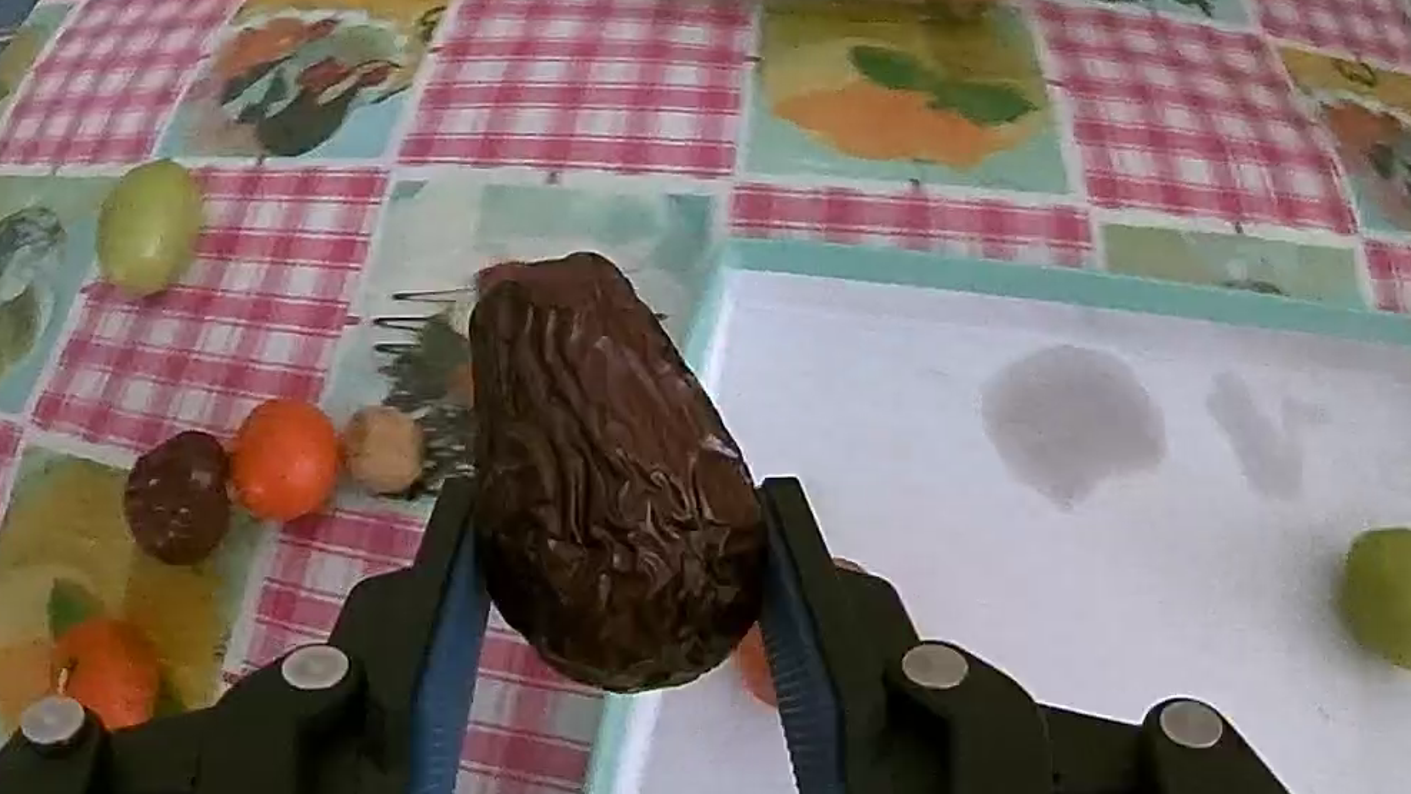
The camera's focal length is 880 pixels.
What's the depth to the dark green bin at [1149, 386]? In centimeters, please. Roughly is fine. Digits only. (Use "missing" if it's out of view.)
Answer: missing
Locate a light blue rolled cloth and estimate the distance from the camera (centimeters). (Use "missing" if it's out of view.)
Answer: missing
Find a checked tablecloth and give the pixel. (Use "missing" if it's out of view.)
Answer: [589, 83]
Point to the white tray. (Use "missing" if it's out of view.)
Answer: [1118, 655]
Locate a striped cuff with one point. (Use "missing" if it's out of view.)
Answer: missing
